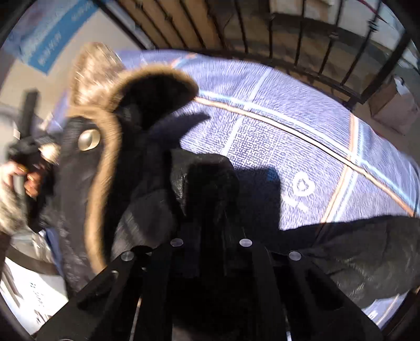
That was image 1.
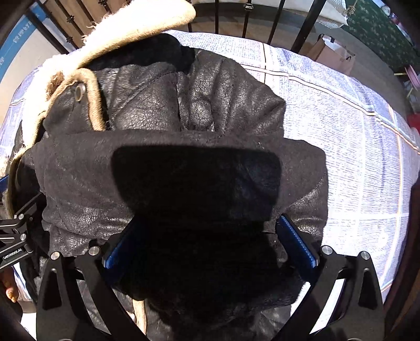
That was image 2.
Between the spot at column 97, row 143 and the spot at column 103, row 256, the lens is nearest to the spot at column 103, row 256.
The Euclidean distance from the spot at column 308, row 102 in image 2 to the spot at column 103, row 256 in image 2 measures 227 mm.
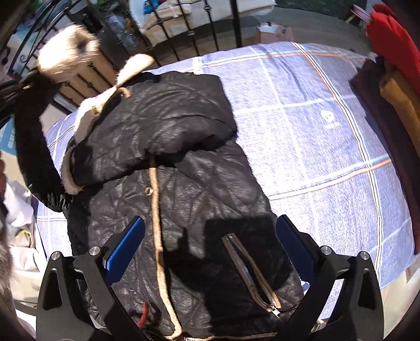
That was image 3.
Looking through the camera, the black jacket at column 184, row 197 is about 249 mm away.
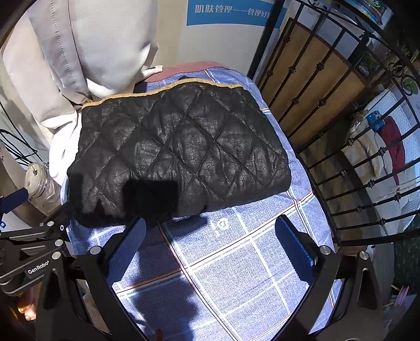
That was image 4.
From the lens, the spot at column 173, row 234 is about 321 mm away.
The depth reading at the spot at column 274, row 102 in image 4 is 845 mm.
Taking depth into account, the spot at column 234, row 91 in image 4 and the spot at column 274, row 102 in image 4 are 659 mm apart.
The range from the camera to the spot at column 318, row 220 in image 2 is 105 mm.
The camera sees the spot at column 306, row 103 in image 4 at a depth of 651 mm.
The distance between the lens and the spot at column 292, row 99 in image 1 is 173 mm.
